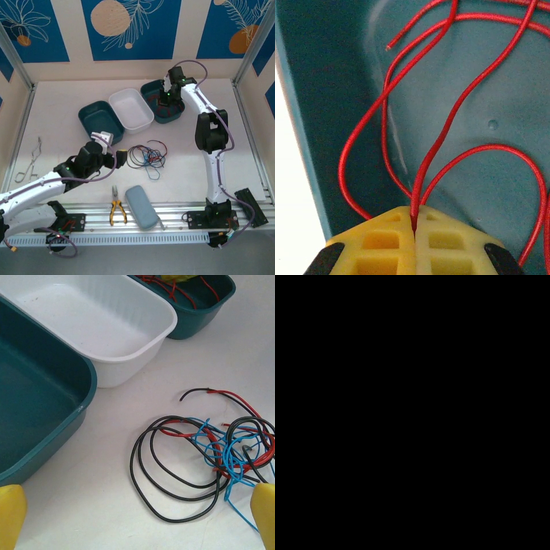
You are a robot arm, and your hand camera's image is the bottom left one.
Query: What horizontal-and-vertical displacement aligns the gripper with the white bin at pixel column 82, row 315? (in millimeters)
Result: 86mm left and 56mm up
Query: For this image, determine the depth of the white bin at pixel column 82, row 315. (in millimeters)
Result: Approx. 354mm
